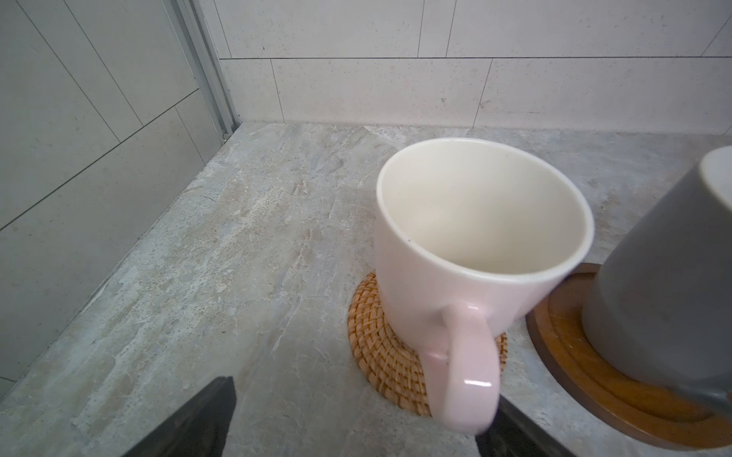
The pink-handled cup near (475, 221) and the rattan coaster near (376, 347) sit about 0.098 meters from each other.
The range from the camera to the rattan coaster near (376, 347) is 0.173 meters.
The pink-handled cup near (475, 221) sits 0.139 meters from the camera.
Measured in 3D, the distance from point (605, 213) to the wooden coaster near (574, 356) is 0.168 meters.
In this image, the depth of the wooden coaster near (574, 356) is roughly 0.161 meters.
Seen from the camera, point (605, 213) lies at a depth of 0.250 meters.
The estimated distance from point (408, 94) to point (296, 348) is 0.362 meters.
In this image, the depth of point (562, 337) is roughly 0.168 meters.
